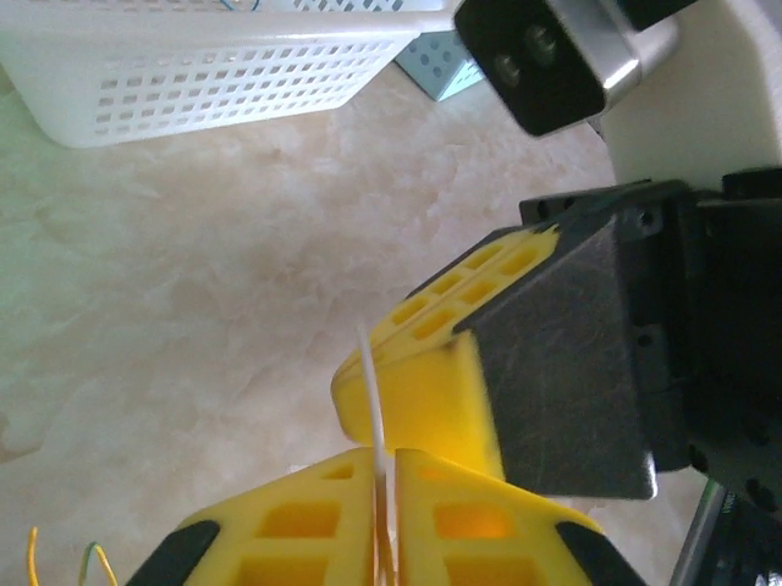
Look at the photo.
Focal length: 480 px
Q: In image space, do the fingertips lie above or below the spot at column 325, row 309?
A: Below.
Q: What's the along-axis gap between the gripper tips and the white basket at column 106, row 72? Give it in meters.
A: 0.143m.
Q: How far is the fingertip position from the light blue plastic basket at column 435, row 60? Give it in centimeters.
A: 37.7cm.
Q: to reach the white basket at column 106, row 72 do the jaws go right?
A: No.
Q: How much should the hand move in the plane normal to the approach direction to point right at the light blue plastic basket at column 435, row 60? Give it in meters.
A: Right 0.039m, up 0.074m.
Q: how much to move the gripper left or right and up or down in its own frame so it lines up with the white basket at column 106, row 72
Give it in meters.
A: Left 0.114m, up 0.069m.
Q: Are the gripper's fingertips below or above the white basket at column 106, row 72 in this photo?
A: Below.
